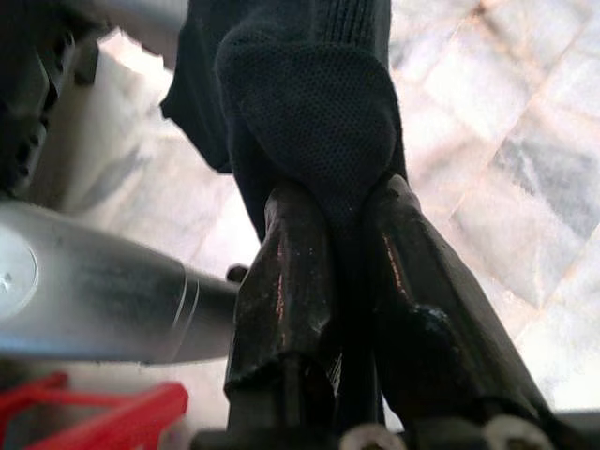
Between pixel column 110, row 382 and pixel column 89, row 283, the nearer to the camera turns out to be pixel column 89, row 283.
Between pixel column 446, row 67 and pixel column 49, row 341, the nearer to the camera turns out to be pixel column 49, row 341.
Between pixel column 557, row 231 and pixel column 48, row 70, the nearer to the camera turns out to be pixel column 48, row 70.
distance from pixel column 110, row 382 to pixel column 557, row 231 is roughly 40.4 inches
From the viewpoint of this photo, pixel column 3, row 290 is 8.8 inches away.
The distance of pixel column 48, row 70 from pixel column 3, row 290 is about 6.0 inches.
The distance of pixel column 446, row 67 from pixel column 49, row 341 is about 36.6 inches.
